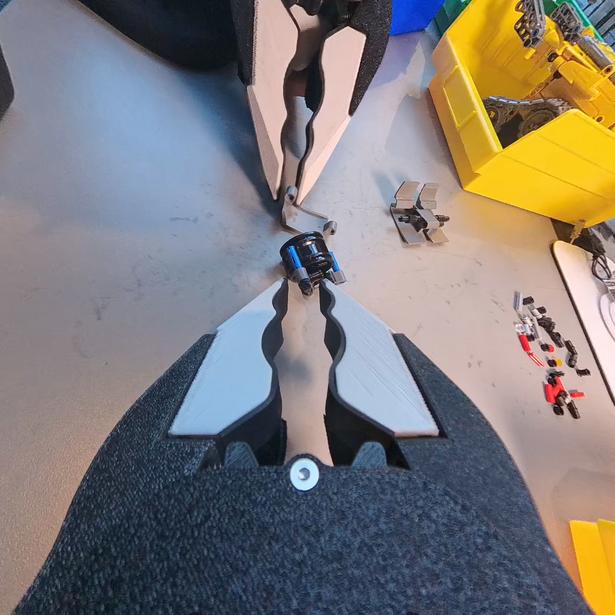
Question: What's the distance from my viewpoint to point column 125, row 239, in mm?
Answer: Around 145 mm.

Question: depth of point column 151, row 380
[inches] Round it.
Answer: Around 5 in.

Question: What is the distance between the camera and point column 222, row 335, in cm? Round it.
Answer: Around 9 cm.

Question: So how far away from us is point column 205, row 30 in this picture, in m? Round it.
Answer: Around 0.20 m.

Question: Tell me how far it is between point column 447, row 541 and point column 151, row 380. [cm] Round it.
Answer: Around 13 cm.

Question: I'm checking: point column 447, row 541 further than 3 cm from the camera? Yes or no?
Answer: Yes.

